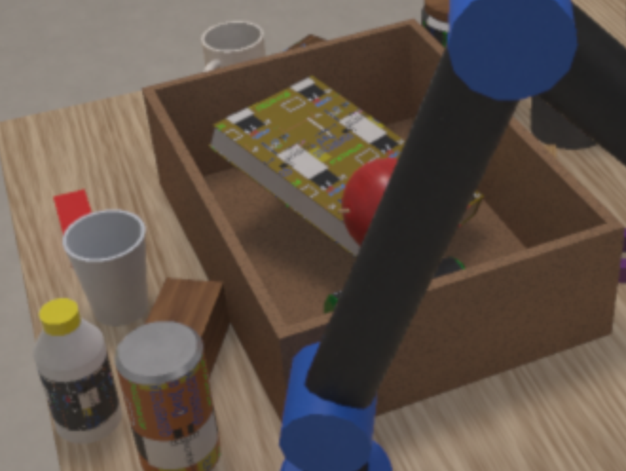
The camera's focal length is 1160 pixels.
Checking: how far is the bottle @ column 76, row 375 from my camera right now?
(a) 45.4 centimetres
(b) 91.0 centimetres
(b)
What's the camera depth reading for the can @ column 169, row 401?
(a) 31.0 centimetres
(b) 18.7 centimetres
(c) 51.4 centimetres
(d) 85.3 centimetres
(d)
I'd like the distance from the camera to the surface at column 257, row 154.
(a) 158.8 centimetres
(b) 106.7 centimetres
(b)
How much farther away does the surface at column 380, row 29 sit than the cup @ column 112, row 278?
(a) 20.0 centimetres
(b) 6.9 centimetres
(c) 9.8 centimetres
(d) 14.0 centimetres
(a)
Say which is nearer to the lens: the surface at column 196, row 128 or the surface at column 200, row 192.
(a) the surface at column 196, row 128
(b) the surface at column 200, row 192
(b)
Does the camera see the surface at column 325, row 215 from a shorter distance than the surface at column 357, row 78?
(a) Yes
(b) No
(a)
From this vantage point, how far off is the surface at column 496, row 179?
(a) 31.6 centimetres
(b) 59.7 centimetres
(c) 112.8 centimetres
(c)
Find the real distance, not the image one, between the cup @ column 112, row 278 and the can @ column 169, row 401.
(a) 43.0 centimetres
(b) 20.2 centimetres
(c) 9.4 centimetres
(b)
